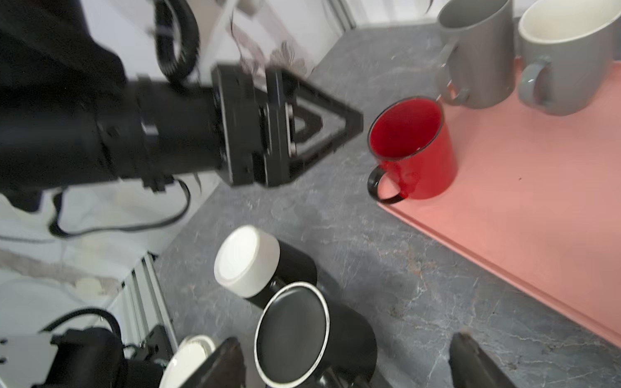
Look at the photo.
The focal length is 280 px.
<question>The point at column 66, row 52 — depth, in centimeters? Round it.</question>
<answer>14 centimetres</answer>
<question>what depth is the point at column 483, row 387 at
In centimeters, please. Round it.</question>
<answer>7 centimetres</answer>
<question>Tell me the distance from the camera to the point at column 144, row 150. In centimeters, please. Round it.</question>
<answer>17 centimetres</answer>
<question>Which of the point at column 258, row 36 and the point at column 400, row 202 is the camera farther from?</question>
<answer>the point at column 258, row 36</answer>
